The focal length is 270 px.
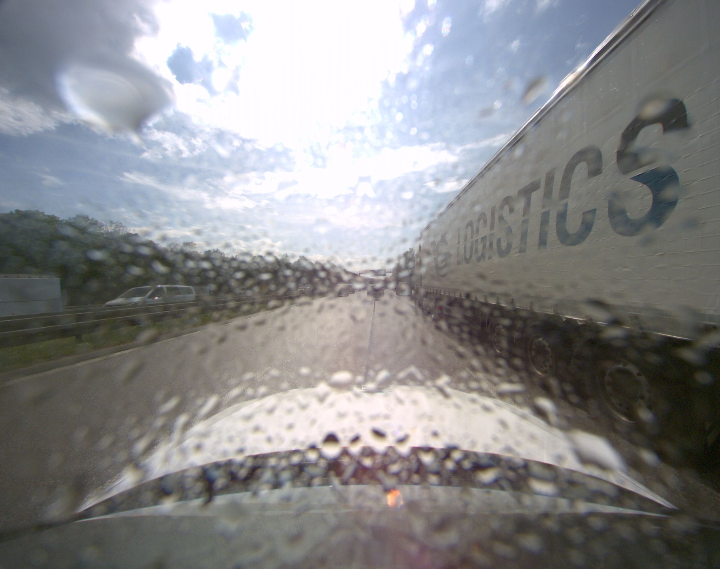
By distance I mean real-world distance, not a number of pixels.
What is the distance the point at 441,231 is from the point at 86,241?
1869 inches

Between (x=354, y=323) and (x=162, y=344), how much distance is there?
6102mm

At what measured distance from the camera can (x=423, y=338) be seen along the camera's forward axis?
7.38 metres

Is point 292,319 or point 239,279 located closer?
point 292,319

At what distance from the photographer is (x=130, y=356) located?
604cm

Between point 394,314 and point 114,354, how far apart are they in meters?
10.6

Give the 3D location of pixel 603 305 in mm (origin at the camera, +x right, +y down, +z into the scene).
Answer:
(2446, 231, 2762)

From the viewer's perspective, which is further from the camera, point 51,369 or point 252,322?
point 252,322

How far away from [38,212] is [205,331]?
140 feet

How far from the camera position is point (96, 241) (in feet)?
117

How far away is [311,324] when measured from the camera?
10.6 m

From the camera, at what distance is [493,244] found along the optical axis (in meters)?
5.22

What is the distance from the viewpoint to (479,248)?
594 centimetres

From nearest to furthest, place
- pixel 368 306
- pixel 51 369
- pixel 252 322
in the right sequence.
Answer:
1. pixel 51 369
2. pixel 252 322
3. pixel 368 306

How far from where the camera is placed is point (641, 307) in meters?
2.35

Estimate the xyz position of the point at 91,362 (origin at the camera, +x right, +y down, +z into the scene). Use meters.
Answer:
(-5.70, 1.63, 5.61)

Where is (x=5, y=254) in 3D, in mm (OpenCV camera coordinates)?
(-40081, -3136, 30043)

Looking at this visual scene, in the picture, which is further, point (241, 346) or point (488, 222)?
point (241, 346)

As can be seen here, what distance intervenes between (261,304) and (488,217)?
48.8ft

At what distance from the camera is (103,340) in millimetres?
7089

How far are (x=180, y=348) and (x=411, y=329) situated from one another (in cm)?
652

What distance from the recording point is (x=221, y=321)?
39.6 ft

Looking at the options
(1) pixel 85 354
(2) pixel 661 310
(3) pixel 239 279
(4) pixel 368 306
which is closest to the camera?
(2) pixel 661 310
